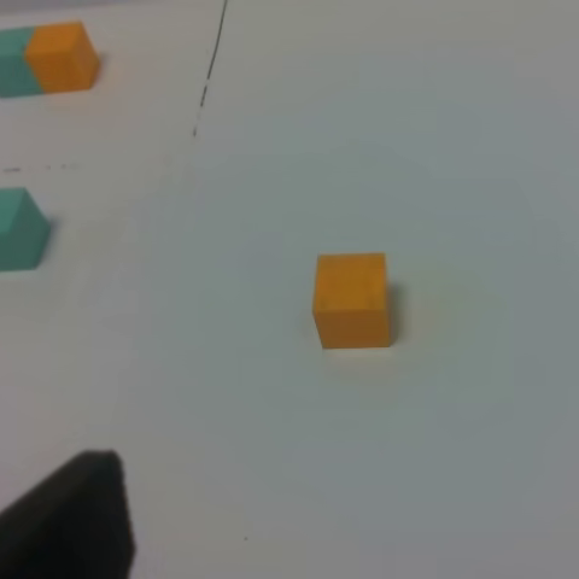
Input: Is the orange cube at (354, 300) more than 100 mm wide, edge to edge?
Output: no
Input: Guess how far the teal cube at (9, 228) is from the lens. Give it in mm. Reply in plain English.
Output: In camera coordinates, the teal cube at (9, 228) has a depth of 464 mm.
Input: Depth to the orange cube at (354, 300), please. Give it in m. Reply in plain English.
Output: From the viewpoint of this photo, the orange cube at (354, 300) is 0.404 m away.
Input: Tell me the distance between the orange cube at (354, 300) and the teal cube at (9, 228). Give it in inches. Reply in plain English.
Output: As the crow flies, the orange cube at (354, 300) to the teal cube at (9, 228) is 9.1 in.
